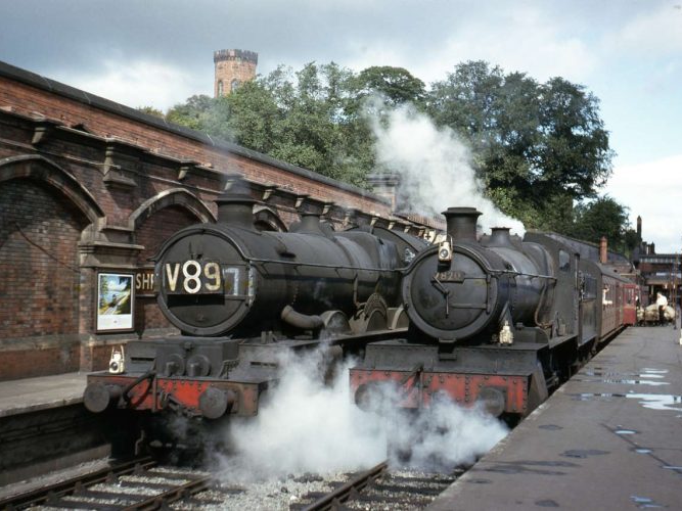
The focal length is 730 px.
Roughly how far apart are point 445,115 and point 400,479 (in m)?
20.1

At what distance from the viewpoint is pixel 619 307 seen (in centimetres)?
2280

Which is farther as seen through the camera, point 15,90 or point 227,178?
point 227,178

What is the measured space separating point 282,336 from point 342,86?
2837 centimetres

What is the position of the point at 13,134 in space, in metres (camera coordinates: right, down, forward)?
(-4.37, -1.62, 9.83)

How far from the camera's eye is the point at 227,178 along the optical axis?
1403 centimetres

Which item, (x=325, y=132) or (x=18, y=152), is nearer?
(x=18, y=152)

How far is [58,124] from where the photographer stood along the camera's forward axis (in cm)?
1021

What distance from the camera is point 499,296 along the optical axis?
25.7 feet

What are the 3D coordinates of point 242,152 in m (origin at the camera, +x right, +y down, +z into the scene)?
(-2.22, -2.33, 16.57)

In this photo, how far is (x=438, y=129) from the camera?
2276cm

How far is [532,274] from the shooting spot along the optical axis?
9269mm

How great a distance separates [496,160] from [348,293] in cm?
2379

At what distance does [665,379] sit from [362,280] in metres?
5.65

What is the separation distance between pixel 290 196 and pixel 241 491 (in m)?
9.65

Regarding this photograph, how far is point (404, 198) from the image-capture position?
22900mm

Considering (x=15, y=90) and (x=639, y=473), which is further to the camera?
(x=15, y=90)

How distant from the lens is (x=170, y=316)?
7.93 m

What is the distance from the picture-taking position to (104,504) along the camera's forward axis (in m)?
6.67

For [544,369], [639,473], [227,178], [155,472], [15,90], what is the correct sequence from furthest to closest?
[227,178], [15,90], [544,369], [155,472], [639,473]

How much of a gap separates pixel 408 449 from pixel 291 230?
362 cm

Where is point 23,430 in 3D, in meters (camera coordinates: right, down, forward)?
(-3.35, 1.85, 7.75)

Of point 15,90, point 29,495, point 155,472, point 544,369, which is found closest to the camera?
point 29,495
